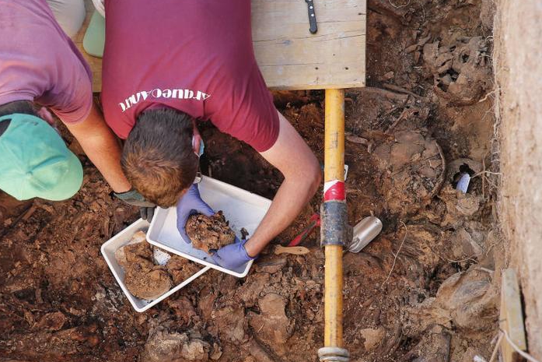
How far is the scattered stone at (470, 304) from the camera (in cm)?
293.9
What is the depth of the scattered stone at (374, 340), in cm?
319.3
